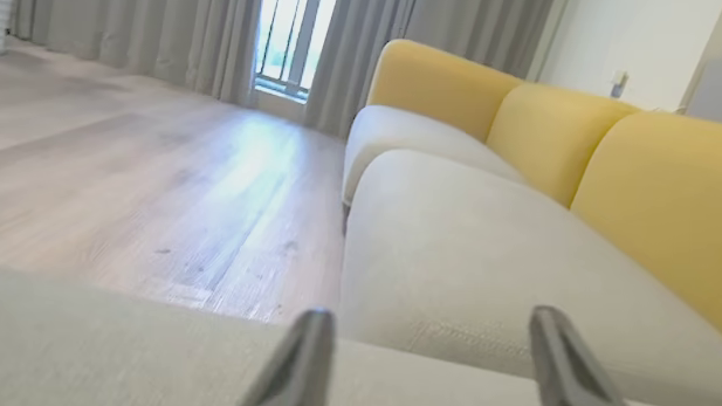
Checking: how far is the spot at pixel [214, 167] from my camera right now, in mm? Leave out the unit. 2206
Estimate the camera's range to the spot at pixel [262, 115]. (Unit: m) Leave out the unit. 3.605
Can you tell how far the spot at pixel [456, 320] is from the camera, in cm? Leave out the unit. 60.6
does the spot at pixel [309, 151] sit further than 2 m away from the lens Yes
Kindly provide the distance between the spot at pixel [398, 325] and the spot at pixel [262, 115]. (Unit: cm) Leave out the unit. 310.8
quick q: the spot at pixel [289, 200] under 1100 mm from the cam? No
